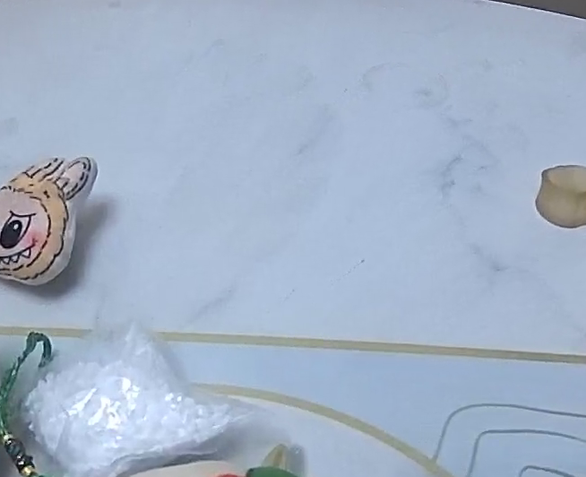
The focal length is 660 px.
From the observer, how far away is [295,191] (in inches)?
11.31

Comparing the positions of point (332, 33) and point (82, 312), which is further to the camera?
point (332, 33)

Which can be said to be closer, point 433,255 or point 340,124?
point 433,255

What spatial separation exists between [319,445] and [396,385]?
3.5cm

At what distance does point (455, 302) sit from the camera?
24.5cm

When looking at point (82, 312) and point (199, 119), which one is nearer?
point (82, 312)

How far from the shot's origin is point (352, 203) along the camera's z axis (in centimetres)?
28.2

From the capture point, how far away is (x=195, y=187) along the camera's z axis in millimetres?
289

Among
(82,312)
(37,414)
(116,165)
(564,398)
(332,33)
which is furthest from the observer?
(332,33)

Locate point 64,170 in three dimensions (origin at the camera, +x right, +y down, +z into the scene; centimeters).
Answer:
(-8.9, -2.9, 25.4)

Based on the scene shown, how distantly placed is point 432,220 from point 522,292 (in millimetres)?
49

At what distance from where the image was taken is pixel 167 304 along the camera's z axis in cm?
24.2

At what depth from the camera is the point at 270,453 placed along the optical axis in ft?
0.652

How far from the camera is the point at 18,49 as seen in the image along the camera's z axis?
0.393 m

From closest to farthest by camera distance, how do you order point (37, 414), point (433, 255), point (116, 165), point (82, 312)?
point (37, 414), point (82, 312), point (433, 255), point (116, 165)

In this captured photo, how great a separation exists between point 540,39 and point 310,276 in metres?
0.260

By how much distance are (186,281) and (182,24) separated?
0.215 m

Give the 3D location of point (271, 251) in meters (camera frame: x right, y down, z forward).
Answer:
(-0.008, 0.005, 0.261)

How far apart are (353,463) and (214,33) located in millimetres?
281

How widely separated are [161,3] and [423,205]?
24.7cm

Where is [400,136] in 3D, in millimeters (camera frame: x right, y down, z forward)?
(51, -50, 317)

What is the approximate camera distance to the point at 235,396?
214mm

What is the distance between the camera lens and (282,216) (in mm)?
276
